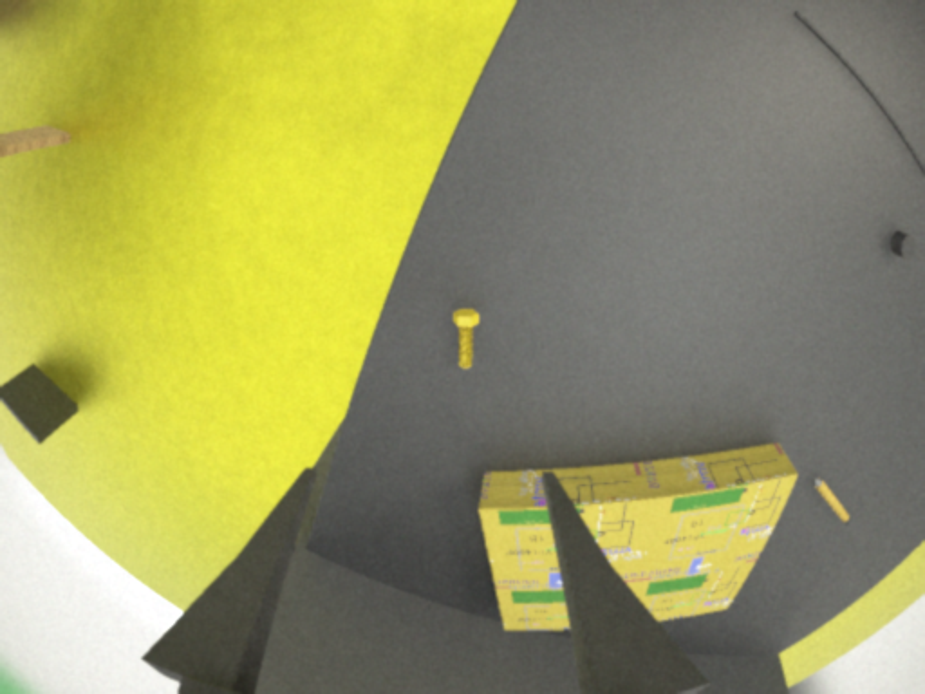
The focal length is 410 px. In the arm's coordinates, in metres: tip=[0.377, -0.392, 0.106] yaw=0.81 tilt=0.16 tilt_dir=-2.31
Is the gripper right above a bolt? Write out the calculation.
Bolt: at (465, 333)
Where the gripper would land: (466, 350)
Error right in the image: about -0.001 m
Error up in the image: about 0.011 m
Image right, in the arm's axes = (cos(yaw), sin(yaw)) = (cos(0.81), sin(0.81)) = (0.689, 0.724)
Image up, in the arm's axes = (-sin(yaw), cos(yaw)) = (-0.724, 0.689)
Move = error right * image right + error up * image up = -0.001 * (0.689, 0.724) + 0.011 * (-0.724, 0.689) = (-0.009, 0.007) m
New position = tip + move = (0.377, -0.392) + (-0.009, 0.007) = (0.368, -0.385) m
Distance to move = sqrt((-0.009)^2 + 0.007^2) = 0.011 m
Lined up (within 0.02 m)? 0.011 < 0.02, so yes
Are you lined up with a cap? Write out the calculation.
Cap: at (902, 244)
Where the gripper would land: (466, 350)
Error right in the image: about 0.285 m
Error up in the image: about 0.104 m
Image right, in the arm's axes = (cos(yaw), sin(yaw)) = (cos(0.81), sin(0.81)) = (0.689, 0.724)
Image up, in the arm's axes = (-sin(yaw), cos(yaw)) = (-0.724, 0.689)
Move = error right * image right + error up * image up = 0.285 * (0.689, 0.724) + 0.104 * (-0.724, 0.689) = (0.121, 0.278) m
New position = tip + move = (0.377, -0.392) + (0.121, 0.278) = (0.498, -0.114) m
Distance to move = sqrt(0.121^2 + 0.278^2) = 0.303 m
Lined up (within 0.02 m)? 0.303 >= 0.02, so no
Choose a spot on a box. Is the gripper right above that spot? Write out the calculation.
Box: at (642, 526)
Where the gripper would land: (466, 350)
Error right in the image: about 0.127 m
Error up in the image: about -0.109 m
Image right, in the arm's axes = (cos(yaw), sin(yaw)) = (cos(0.81), sin(0.81)) = (0.689, 0.724)
Image up, in the arm's axes = (-sin(yaw), cos(yaw)) = (-0.724, 0.689)
Move = error right * image right + error up * image up = 0.127 * (0.689, 0.724) + (-0.109) * (-0.724, 0.689) = (0.166, 0.017) m
New position = tip + move = (0.377, -0.392) + (0.166, 0.017) = (0.543, -0.375) m
Distance to move = sqrt(0.166^2 + 0.017^2) = 0.167 m
Lined up (within 0.02 m)? 0.167 >= 0.02, so no
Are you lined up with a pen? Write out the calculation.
Pen: at (831, 497)
Where the gripper would land: (466, 350)
Error right in the image: about 0.340 m
Error up in the image: about -0.122 m
Image right, in the arm's axes = (cos(yaw), sin(yaw)) = (cos(0.81), sin(0.81)) = (0.689, 0.724)
Image up, in the arm's axes = (-sin(yaw), cos(yaw)) = (-0.724, 0.689)
Move = error right * image right + error up * image up = 0.340 * (0.689, 0.724) + (-0.122) * (-0.724, 0.689) = (0.323, 0.162) m
New position = tip + move = (0.377, -0.392) + (0.323, 0.162) = (0.700, -0.230) m
Distance to move = sqrt(0.323^2 + 0.162^2) = 0.361 m
Lined up (within 0.02 m)? 0.361 >= 0.02, so no
